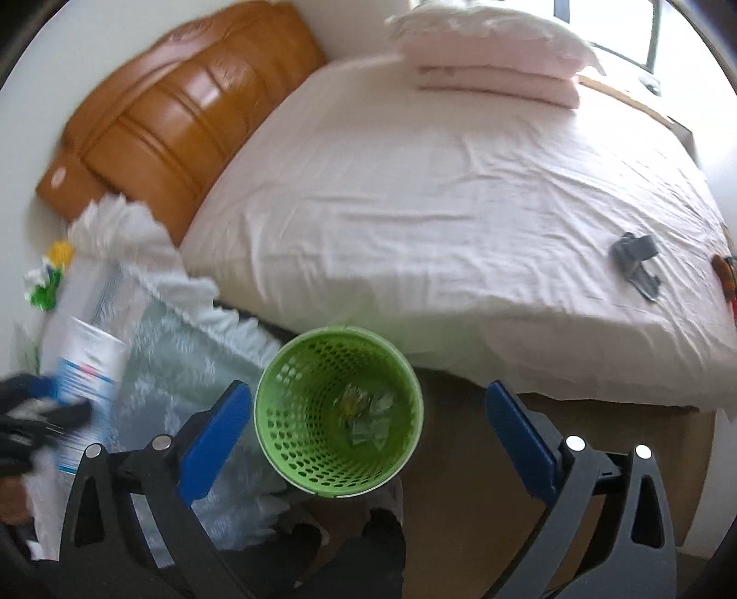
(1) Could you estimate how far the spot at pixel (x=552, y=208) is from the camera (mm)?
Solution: 491 millimetres.
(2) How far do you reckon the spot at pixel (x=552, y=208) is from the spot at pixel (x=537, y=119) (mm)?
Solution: 421 millimetres.
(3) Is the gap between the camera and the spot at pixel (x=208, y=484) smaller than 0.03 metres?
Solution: No.
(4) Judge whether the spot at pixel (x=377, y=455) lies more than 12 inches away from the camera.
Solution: Yes.
